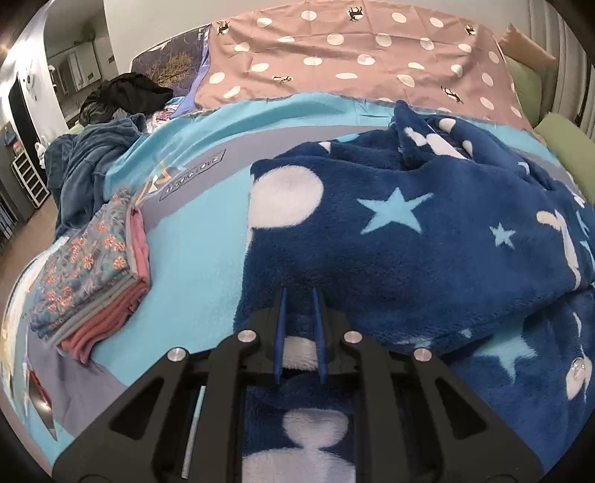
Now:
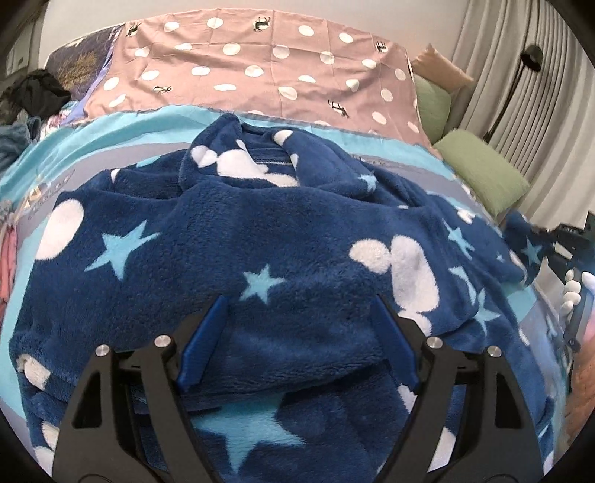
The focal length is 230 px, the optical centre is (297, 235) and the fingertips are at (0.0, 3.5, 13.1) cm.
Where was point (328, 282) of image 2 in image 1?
[538, 234]
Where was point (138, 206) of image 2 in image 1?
[381, 175]
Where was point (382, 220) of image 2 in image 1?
[543, 198]
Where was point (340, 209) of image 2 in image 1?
[522, 187]
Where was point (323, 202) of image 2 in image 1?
[514, 180]
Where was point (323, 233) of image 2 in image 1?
[520, 203]
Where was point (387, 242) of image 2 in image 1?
[553, 213]
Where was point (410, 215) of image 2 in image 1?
[554, 196]
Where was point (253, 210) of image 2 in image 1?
[484, 182]
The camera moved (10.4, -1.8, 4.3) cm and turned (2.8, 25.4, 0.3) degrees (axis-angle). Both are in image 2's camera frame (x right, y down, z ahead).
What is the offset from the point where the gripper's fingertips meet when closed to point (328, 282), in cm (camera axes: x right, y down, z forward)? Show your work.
Match in image 1: (538, 234)
Lens distortion: too large to triangulate
Depth ≈ 12.4 cm
Right of the camera = (x - centre x) × depth / focal length = (328 - 297) × 12.4 / 230 = 1.7 cm
Down from the camera = (y - centre y) × depth / focal length = (282 - 235) × 12.4 / 230 = 2.5 cm
From the fingertips = (right, down, depth) - fingertips = (1.7, 2.5, 12.4) - (0.0, 3.5, 13.1) = (1.7, -1.0, -0.7) cm
Would closing now pinch that exact spot? maybe
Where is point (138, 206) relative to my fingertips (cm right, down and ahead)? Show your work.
Match in image 1: (381, 175)
Lens distortion: too large to triangulate
Depth ≈ 14.1 cm
Right of the camera ≈ -11.9 cm
Down from the camera ≈ -2.2 cm
From the fingertips = (right, down, depth) - fingertips = (-11.9, -2.2, 14.1) - (0.0, 3.5, 13.1) = (-11.9, -5.7, 1.0) cm
Would closing now pinch that exact spot? no
